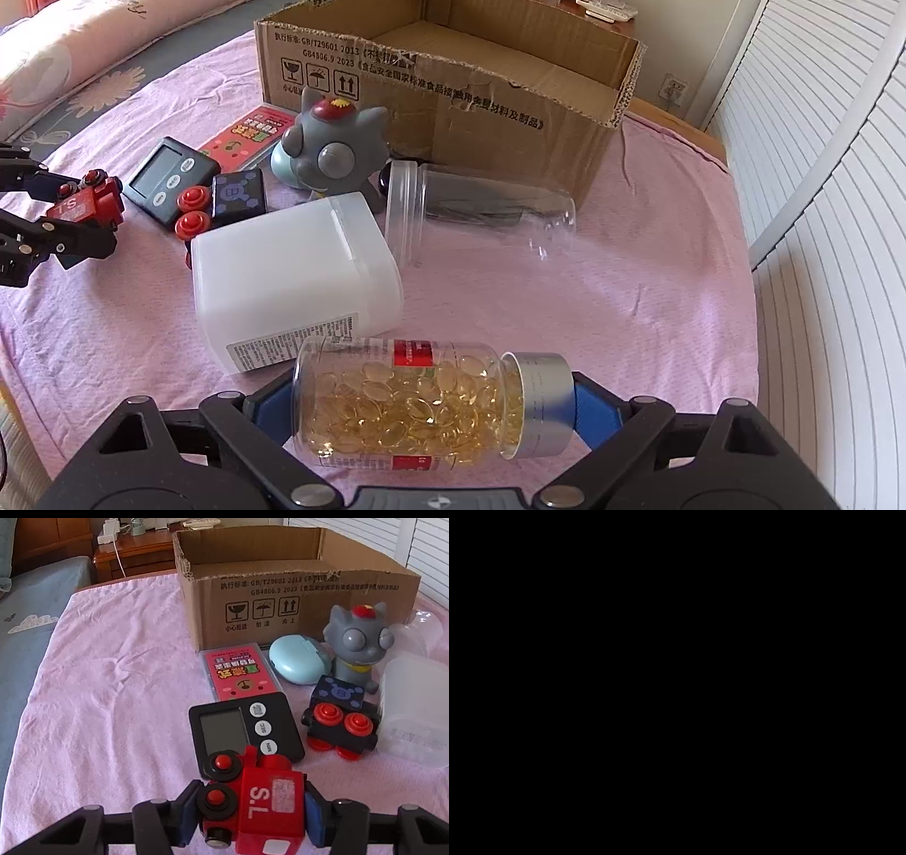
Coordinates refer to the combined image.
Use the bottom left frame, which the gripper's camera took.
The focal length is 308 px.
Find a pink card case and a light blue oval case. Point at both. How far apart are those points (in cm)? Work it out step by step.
Pink card case: at (241, 674), depth ≈ 24.6 cm
Light blue oval case: at (299, 660), depth ≈ 24.9 cm
Gap across the image ≈ 4.9 cm
Depth gap = 24.9 - 24.6 = 0.3 cm
Straight-line distance = sqrt(gap across the image^2 + depth gap^2) = sqrt(4.9^2 + 0.3^2) = 4.9 cm
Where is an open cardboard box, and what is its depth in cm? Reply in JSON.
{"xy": [297, 598], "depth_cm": 26.1}
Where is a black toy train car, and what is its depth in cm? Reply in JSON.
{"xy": [340, 716], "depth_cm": 19.4}
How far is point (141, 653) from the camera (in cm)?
28.2
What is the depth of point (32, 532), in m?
0.729
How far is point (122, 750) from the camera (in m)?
0.202
